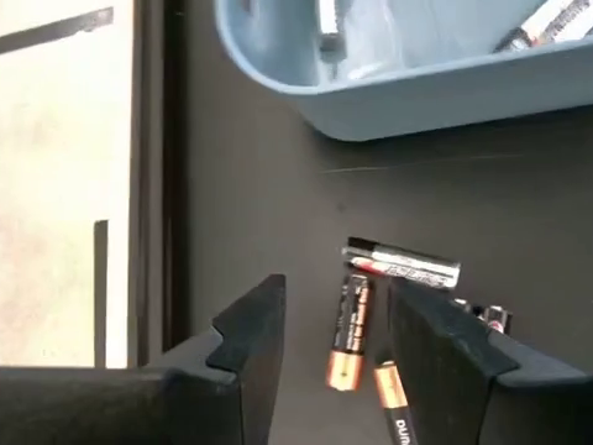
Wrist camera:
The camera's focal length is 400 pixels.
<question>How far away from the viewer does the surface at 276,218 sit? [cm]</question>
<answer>20.5 centimeters</answer>
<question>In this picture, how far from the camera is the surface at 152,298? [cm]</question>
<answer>20.1 centimeters</answer>
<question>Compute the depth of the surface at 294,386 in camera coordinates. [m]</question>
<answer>0.188 meters</answer>
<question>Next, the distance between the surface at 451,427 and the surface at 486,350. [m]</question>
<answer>0.016 meters</answer>
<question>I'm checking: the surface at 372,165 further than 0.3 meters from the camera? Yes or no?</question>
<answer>No</answer>
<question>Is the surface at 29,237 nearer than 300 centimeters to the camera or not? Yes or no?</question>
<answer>Yes</answer>
